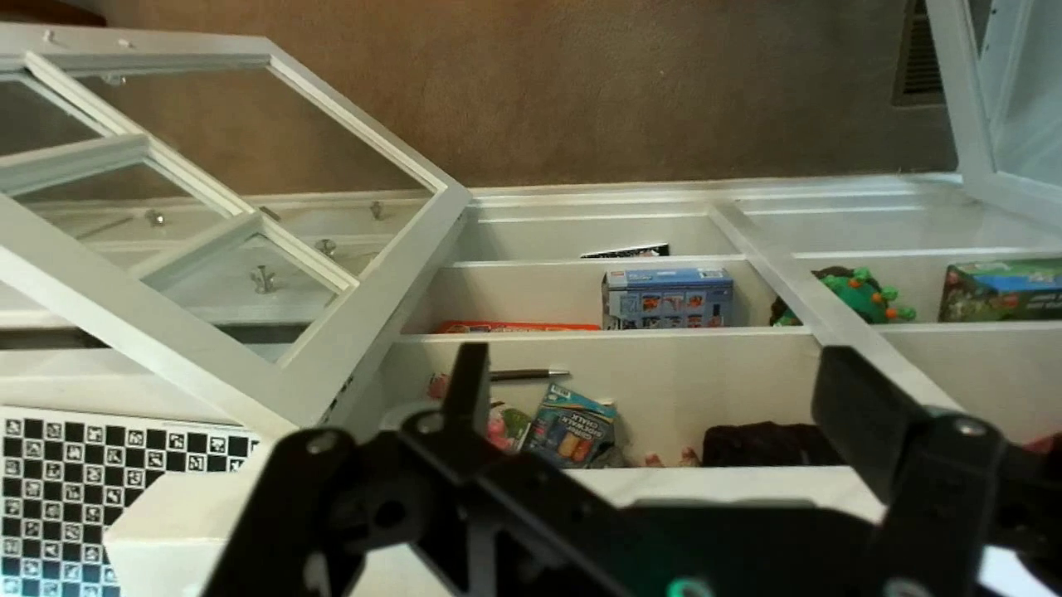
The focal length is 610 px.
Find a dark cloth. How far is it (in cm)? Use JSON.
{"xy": [768, 445], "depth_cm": 71.4}
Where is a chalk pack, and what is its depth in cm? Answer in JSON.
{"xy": [572, 427], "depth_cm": 74.5}
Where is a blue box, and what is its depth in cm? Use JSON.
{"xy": [669, 298], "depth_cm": 93.8}
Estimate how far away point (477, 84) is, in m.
1.28
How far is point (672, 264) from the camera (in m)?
0.98
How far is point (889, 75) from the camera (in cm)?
119.9
